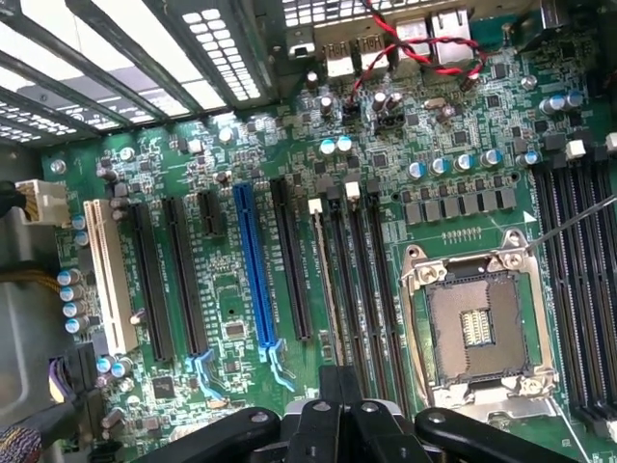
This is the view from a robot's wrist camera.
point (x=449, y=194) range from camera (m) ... 0.211
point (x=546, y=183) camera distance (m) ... 0.204
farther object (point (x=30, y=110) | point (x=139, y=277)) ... point (x=139, y=277)
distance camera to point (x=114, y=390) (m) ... 0.222
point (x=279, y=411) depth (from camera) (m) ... 0.218
